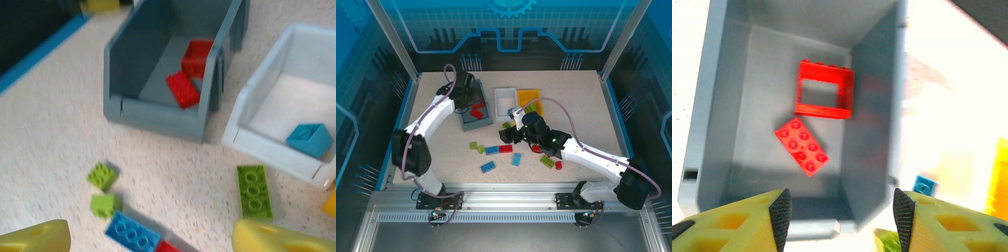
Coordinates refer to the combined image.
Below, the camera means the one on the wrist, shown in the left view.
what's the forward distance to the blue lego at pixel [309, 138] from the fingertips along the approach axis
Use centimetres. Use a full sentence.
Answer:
Measured along the approach axis, the fingertips are short of the blue lego at pixel [309, 138] by 18.2 cm.
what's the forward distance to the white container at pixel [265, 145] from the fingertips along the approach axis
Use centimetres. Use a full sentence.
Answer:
Measured along the approach axis, the fingertips are short of the white container at pixel [265, 145] by 16.9 cm.
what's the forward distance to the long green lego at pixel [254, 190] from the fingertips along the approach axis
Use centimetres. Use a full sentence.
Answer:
Measured along the approach axis, the fingertips are short of the long green lego at pixel [254, 190] by 14.7 cm.
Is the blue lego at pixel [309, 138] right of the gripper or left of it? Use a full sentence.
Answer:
With the gripper as reference, the blue lego at pixel [309, 138] sits to the right.
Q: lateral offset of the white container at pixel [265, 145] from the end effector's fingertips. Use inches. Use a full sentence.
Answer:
Measured left/right from the fingertips, the white container at pixel [265, 145] sits 5.2 in to the right.
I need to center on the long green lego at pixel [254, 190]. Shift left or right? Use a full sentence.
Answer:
To line up with the long green lego at pixel [254, 190], the gripper must shift right.
